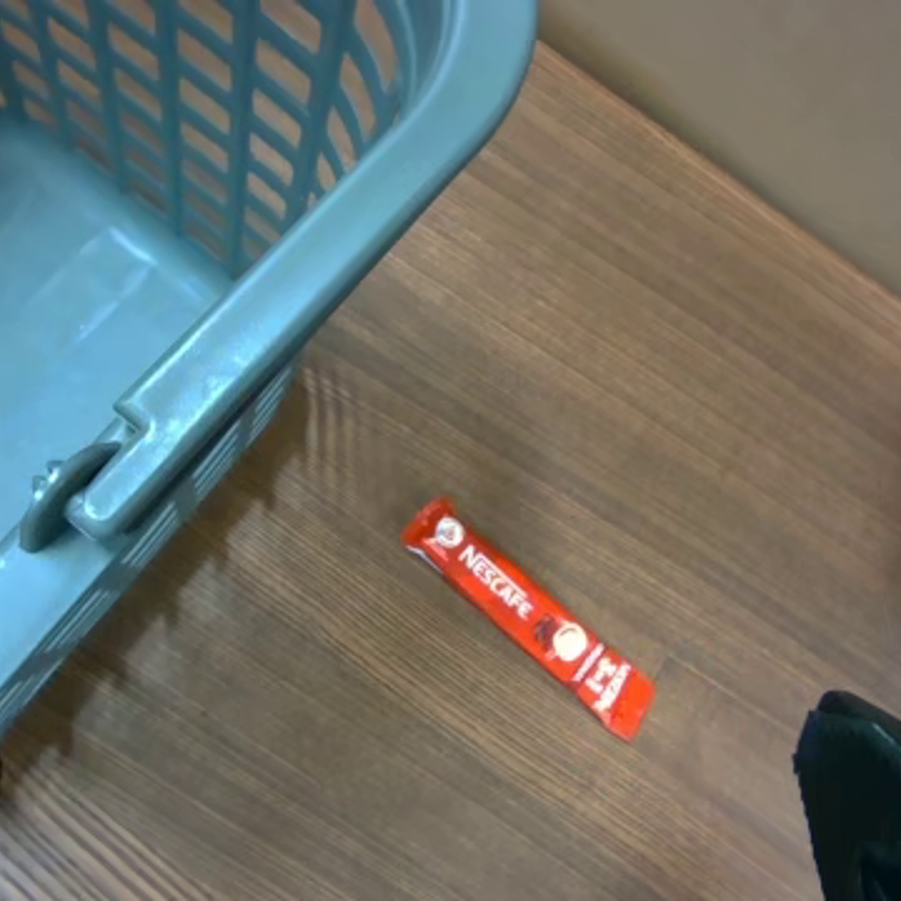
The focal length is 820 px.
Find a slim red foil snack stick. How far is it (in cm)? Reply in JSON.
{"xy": [614, 689], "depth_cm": 42.0}
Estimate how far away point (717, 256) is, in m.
0.51
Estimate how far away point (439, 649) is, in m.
0.42
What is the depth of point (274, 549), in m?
0.42
